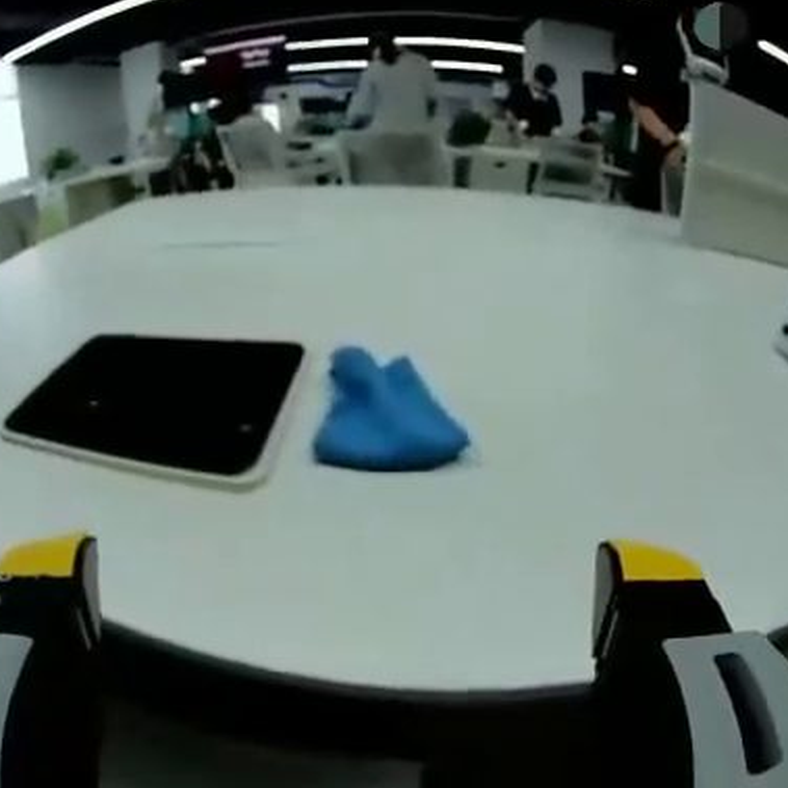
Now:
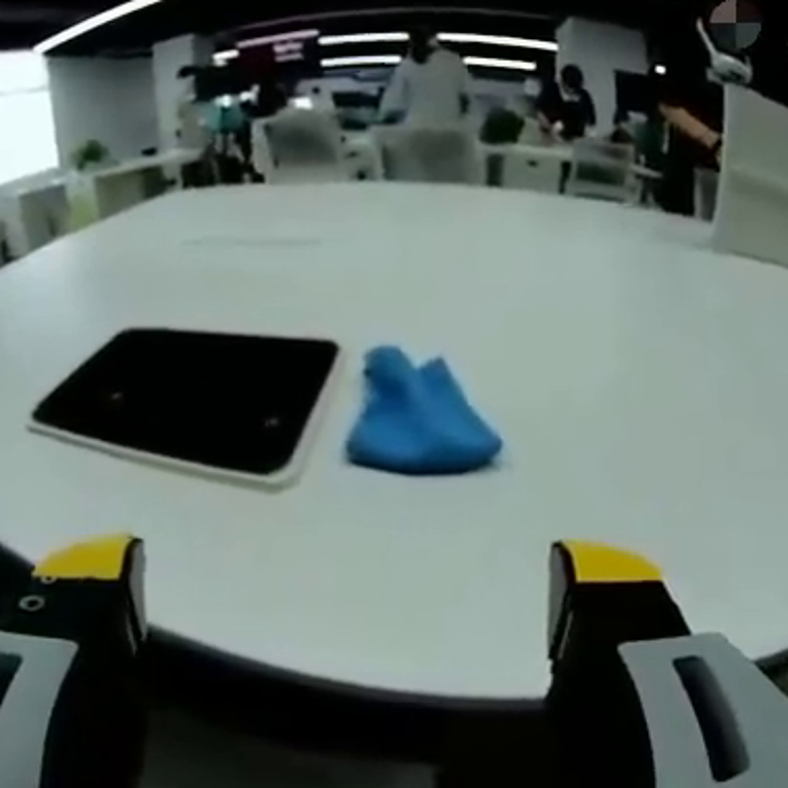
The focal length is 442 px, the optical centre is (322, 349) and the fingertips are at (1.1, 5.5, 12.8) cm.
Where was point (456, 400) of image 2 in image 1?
[423, 397]
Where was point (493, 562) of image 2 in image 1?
[467, 556]
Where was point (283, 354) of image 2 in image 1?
[249, 357]
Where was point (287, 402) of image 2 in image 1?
[255, 404]
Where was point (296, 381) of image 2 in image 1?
[263, 383]
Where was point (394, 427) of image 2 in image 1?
[360, 425]
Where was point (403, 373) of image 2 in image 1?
[367, 372]
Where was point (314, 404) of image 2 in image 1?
[281, 405]
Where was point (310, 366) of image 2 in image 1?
[277, 369]
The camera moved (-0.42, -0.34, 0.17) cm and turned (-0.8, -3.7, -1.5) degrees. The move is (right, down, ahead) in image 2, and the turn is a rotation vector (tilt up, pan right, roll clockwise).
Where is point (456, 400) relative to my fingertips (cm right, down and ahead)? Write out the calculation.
Match in image 1: (423, 397)
Lens distortion: small
With the camera's turn undone = (423, 397) rotated by (0.8, 3.7, 1.5) degrees = (452, 395)
Parallax in y = 395 − 400 = -5 px, too small to triangulate
Depth by eye ≈ 26.8 cm
Right of the camera ≈ 8.4 cm
Down from the camera ≈ 3.2 cm
Offset = (right, down, depth) − fingertips = (8.4, 3.2, 26.8) − (1.1, 5.5, 12.8) = (7.3, -2.3, 14.0) cm
If I closed now, would that point be between the fingertips? no
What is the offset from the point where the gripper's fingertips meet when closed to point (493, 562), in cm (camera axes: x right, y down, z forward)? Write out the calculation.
Match in image 1: (467, 556)
Lens distortion: too large to triangulate
Depth by eye ≈ 18.3 cm
Right of the camera ≈ 8.2 cm
Down from the camera ≈ 10.2 cm
Offset = (right, down, depth) − fingertips = (8.2, 10.2, 18.3) − (1.1, 5.5, 12.8) = (7.1, 4.7, 5.5) cm
If I closed now, would that point be between the fingertips? no
